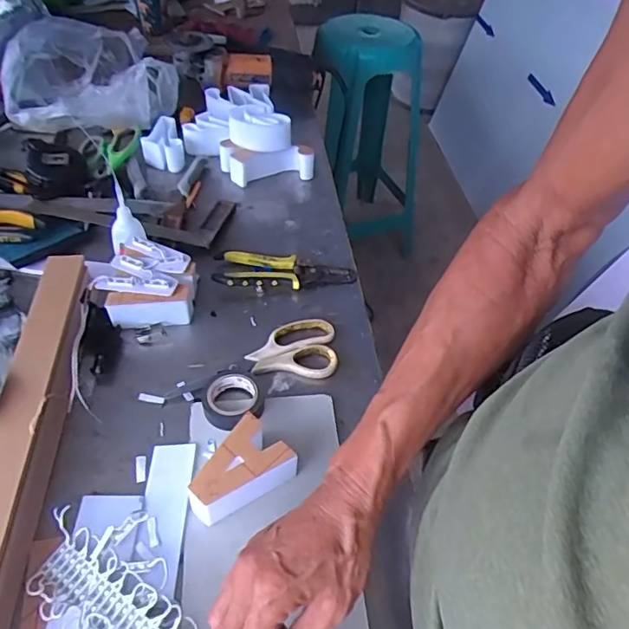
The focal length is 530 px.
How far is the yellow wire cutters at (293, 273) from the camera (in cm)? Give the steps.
Edges: (215, 272), (352, 283)
True size: about 17.0 cm
Size in pixels = sqrt((352 - 215)^2 + (283 - 272)^2) = 137 px
Distance = focal length * true size / size in pixels = 530 * 17.0 / 137 = 65.8 cm
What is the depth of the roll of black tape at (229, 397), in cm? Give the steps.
Edges: (201, 401), (264, 401)
True size: about 6.1 cm
Size in pixels = 264 - 201 = 63 px
Distance = focal length * true size / size in pixels = 530 * 6.1 / 63 = 51.3 cm
